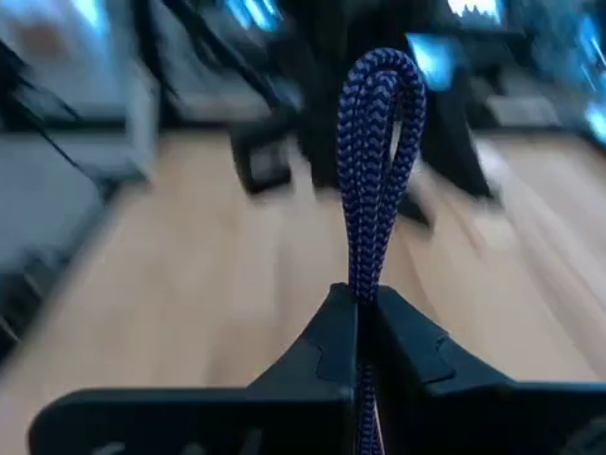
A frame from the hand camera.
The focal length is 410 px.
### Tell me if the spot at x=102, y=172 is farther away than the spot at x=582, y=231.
Yes.

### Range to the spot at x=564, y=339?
33.2 cm.

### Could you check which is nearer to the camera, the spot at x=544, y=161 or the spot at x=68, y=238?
The spot at x=68, y=238.

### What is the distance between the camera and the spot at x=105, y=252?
42.9 cm.

